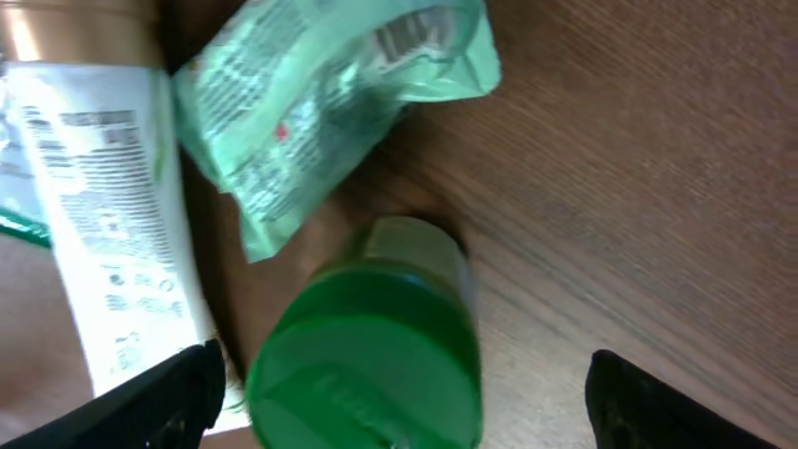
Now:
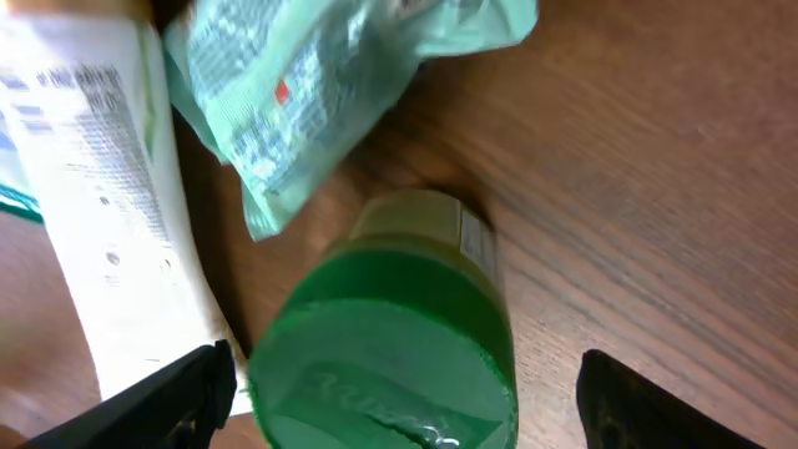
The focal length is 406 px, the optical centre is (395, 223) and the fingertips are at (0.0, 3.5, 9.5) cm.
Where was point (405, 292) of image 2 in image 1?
[388, 306]
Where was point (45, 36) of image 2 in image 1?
[70, 81]
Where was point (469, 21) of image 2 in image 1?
[444, 75]
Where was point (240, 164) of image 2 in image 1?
[238, 193]
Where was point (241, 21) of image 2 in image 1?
[244, 70]
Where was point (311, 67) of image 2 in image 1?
[307, 111]
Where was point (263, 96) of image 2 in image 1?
[264, 135]
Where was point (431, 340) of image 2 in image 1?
[412, 351]
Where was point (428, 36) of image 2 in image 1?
[409, 85]
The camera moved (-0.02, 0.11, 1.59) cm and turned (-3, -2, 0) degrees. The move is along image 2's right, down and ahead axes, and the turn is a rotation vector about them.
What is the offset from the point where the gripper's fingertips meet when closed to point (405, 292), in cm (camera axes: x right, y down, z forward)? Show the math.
In image 1: (388, 306)
Lens distortion: small
Without the rotation = (388, 306) rotated by (3, 2, 0) degrees = (402, 284)
Disparity in y = 284 - 292 = -8 px, too small to triangulate
Depth by eye ≈ 8.5 cm
Right of the camera = (x - centre x) × depth / focal length = (405 - 395) × 8.5 / 406 = 0.2 cm
Down from the camera = (y - centre y) × depth / focal length = (292 - 223) × 8.5 / 406 = 1.4 cm
Offset = (right, down, depth) - fingertips = (0.2, 1.4, 8.5) - (0.0, 3.5, 9.5) = (0.2, -2.1, -1.0) cm
Between the fingers? no
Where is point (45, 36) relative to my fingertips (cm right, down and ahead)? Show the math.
In image 1: (70, 81)
Lens distortion: small
Without the rotation = (70, 81) rotated by (3, 2, 0) degrees = (87, 61)
Disparity in x = 87 - 45 = 42 px
Pixels from centre = 87 - 395 = -308 px
Depth = (focal length × move right - pixels from centre × move ahead) / disparity = (406 × (-0.02) - (-308) × 1.59) / 42 = (-8.12 - (-489.72)) / 42 = 481.6 / 42 = 11.5 cm
Right of the camera = (x - centre x) × depth / focal length = (45 - 395) × 11.5 / 406 = -9.9 cm
Down from the camera = (y - centre y) × depth / focal length = (36 - 223) × 11.5 / 406 = -5.3 cm
Offset = (right, down, depth) - fingertips = (-9.9, -5.3, 11.5) - (0.0, 3.5, 9.5) = (-9.9, -8.8, 2.0) cm
Between the fingers? no
